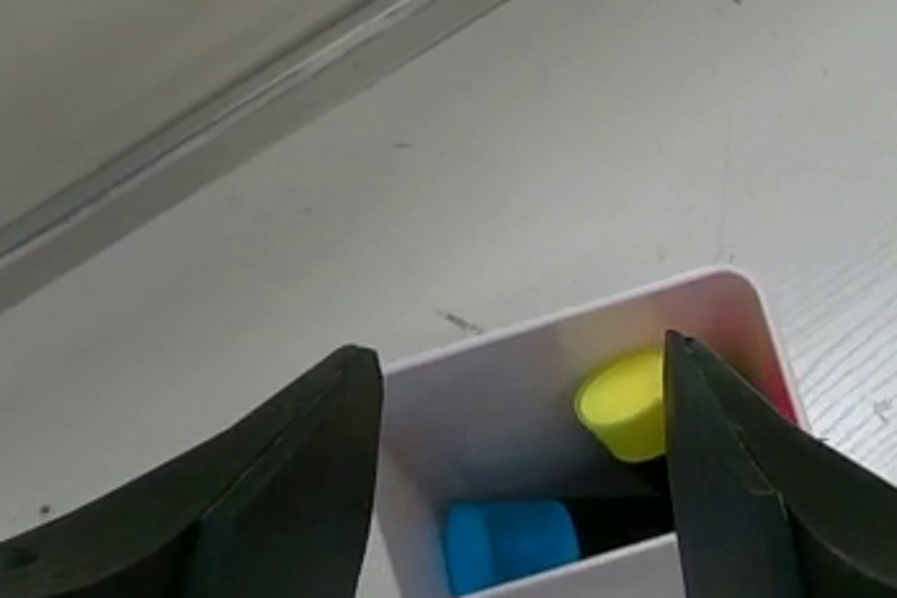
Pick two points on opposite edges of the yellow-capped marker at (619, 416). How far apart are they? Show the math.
Physical size ≈ 2.4 cm
Edge pixels: (619, 359), (619, 460)
Apparent size = 460 - 359 = 101 px
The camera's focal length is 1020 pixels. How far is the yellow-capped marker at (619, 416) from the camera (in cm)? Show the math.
Distance from the camera = focal length × physical size / apparent size = 1020 × 2.4 / 101 = 24.2 cm
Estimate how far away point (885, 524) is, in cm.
8.0
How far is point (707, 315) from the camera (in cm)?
23.2
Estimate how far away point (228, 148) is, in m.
0.43
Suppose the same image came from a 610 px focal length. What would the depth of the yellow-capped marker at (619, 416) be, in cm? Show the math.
Distance from the camera = focal length × physical size / apparent size = 610 × 2.4 / 101 = 14.5 cm
